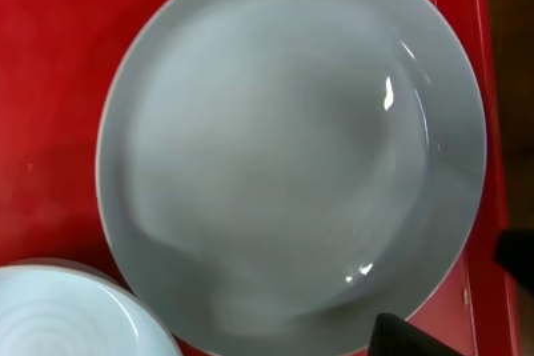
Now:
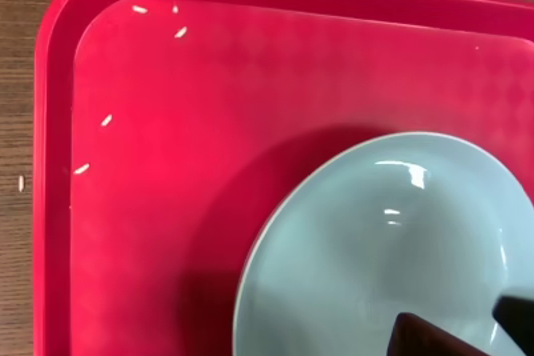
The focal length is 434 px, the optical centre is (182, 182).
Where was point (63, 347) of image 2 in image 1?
out of view
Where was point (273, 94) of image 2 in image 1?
[69, 12]
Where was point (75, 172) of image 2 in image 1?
out of view
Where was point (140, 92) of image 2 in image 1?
out of view
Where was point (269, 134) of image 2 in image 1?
[79, 59]
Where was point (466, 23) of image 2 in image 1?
out of view
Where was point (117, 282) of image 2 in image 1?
out of view
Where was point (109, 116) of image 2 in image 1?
out of view
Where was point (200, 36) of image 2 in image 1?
out of view
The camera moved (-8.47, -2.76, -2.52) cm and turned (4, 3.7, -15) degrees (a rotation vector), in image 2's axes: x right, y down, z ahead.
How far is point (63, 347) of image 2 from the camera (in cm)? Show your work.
Match in image 1: out of view, so can't triangulate
Depth ≈ 20.0 cm
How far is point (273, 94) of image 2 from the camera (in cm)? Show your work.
Match in image 1: (69, 12)
Lens distortion: small
Corrected for the turn = (69, 12) rotated by (-4, -3.7, 15) degrees = (86, 17)
Disparity in x = 86 − 273 = -187 px
Pixels from centre = 86 − 182 = -96 px
Depth = (focal length × move right − pixels from centre × move ahead) / disparity = (434 × (-8.47) − (-96) × (-2.52)) / (-187) = (-3675.98 − 241.92) / (-187) = -3917.9 / (-187) = 21.0 cm
